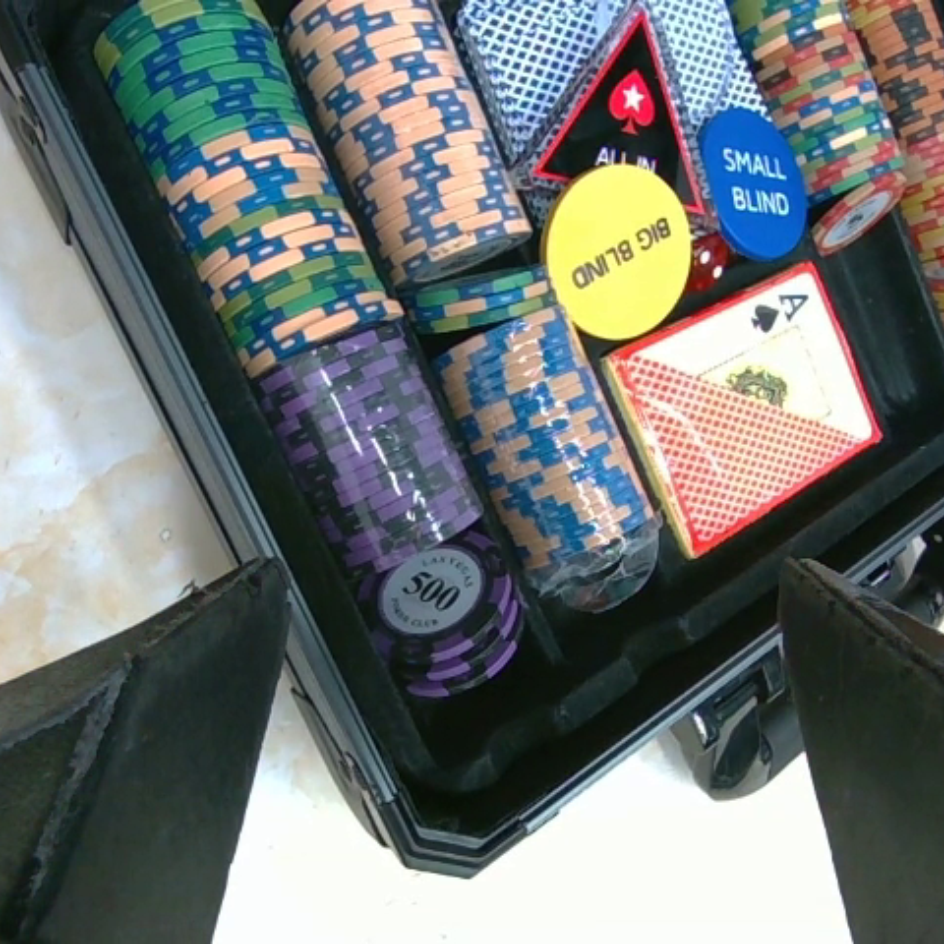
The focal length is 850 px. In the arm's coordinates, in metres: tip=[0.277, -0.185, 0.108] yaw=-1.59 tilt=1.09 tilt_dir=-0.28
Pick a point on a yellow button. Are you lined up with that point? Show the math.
Yellow button: pixel (618, 227)
Spot straight below the gripper: (424, 588)
Offset right in the image: about 0.053 m
Offset up in the image: about 0.099 m
Image right, in the arm's axes = (cos(yaw), sin(yaw)) = (cos(-1.59), sin(-1.59)) = (-0.019, -1.000)
Image up, in the arm's axes = (-sin(yaw), cos(yaw)) = (1.000, -0.019)
Move = offset right * image right + offset up * image up = 0.053 * (-0.019, -1.000) + 0.099 * (1.000, -0.019) = (0.098, -0.055) m
New position = tip + move = (0.277, -0.185) + (0.098, -0.055) = (0.375, -0.240) m
Distance to move = sqrt(0.098^2 + (-0.055)^2) = 0.112 m
Lined up (within 0.02 m)? 0.112 >= 0.02, so no
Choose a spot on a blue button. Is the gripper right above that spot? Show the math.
Blue button: pixel (758, 187)
Spot straight below the gripper: (424, 588)
Offset right in the image: about 0.109 m
Offset up in the image: about 0.126 m
Image right, in the arm's axes = (cos(yaw), sin(yaw)) = (cos(-1.59), sin(-1.59)) = (-0.019, -1.000)
Image up, in the arm's axes = (-sin(yaw), cos(yaw)) = (1.000, -0.019)
Move = offset right * image right + offset up * image up = 0.109 * (-0.019, -1.000) + 0.126 * (1.000, -0.019) = (0.124, -0.111) m
New position = tip + move = (0.277, -0.185) + (0.124, -0.111) = (0.401, -0.296) m
Distance to move = sqrt(0.124^2 + (-0.111)^2) = 0.166 m
Lined up (within 0.02 m)? 0.166 >= 0.02, so no
